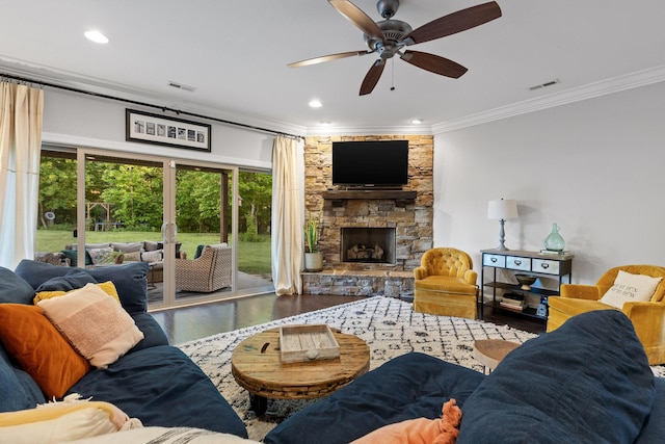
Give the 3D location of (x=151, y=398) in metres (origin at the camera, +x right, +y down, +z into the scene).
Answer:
(-0.79, 0.77, 1.43)

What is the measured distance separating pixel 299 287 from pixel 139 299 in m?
3.14

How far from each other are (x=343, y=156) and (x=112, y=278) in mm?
3870

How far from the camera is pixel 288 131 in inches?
216

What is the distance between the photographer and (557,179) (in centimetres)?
417

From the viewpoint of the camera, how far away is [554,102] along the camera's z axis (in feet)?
13.6

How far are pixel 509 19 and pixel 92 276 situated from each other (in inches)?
144

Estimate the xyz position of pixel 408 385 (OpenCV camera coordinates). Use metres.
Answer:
(0.37, 0.78, 1.56)

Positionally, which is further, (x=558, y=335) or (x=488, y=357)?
(x=488, y=357)

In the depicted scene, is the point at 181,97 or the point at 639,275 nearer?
the point at 639,275

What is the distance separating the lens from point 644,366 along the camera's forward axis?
0.95 m

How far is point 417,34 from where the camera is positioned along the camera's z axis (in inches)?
88.3

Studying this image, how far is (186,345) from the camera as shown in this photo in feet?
10.2

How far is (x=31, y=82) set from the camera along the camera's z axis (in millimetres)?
3395

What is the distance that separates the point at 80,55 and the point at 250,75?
1.61 meters

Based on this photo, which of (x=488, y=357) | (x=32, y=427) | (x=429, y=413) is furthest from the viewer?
(x=488, y=357)

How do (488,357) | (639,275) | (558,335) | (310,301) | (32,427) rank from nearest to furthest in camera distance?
(32,427)
(558,335)
(488,357)
(639,275)
(310,301)

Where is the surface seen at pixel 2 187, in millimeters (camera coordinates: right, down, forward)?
(-3250, -338, 3215)

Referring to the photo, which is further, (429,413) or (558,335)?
(429,413)

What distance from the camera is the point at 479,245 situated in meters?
4.98

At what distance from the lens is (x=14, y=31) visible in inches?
109

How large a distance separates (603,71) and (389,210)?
3.19m

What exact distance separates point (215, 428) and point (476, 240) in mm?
4655
